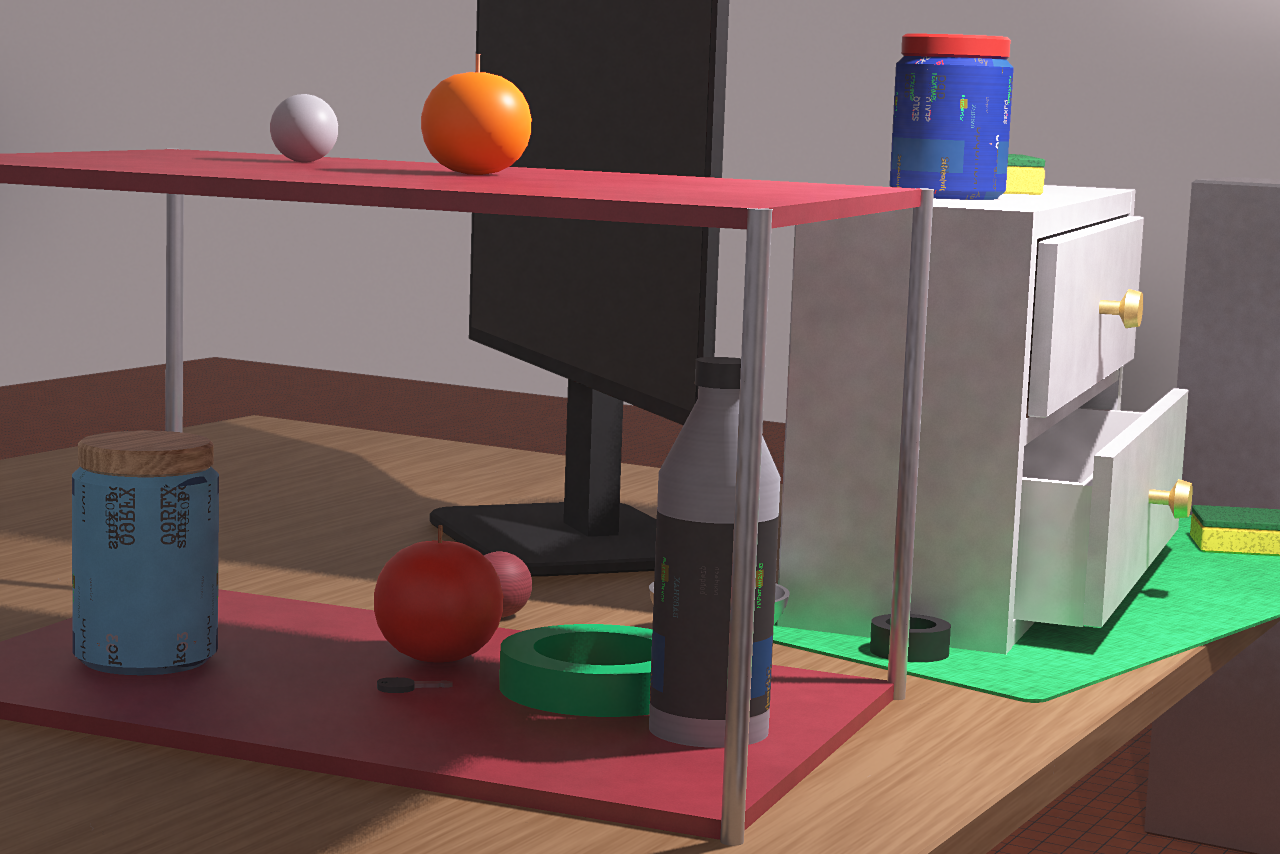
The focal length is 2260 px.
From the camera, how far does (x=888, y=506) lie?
1.444 m

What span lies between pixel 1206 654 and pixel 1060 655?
0.122 meters

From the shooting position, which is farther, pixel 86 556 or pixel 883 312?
pixel 883 312

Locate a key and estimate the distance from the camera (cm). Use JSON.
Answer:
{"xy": [407, 684], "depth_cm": 126.8}

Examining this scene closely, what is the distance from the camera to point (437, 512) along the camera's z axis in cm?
178.1

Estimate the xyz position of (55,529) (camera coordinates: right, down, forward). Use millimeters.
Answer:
(-444, 78, 1713)

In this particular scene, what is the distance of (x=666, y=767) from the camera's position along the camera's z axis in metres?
1.144

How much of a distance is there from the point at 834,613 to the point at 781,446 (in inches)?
192.47

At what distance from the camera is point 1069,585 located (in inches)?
56.58

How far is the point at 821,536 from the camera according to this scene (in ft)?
4.800

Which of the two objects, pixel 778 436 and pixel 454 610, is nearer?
pixel 454 610

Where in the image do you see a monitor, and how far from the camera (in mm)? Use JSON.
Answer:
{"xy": [597, 274], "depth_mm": 1648}

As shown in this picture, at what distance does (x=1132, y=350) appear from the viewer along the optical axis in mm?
1751

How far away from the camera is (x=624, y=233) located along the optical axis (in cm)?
159.6

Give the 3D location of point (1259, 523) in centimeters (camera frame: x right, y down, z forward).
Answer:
(48.5, 7.5, 176.5)

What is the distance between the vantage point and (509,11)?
182.2 centimetres

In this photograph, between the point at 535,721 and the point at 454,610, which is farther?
the point at 454,610

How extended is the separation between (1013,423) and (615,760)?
15.52 inches

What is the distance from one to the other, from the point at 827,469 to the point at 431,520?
43.3 cm
